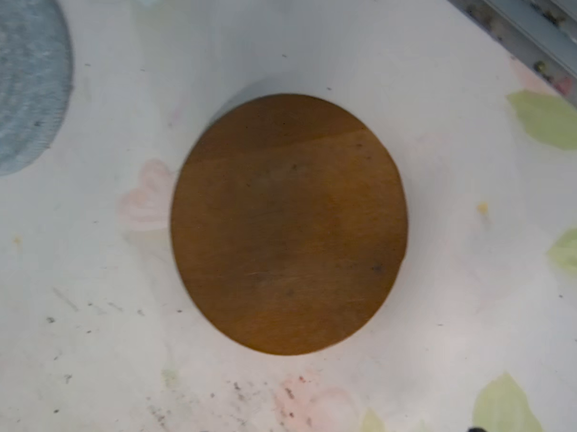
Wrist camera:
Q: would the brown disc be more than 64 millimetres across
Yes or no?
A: yes
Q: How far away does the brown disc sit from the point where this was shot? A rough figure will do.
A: 148 millimetres
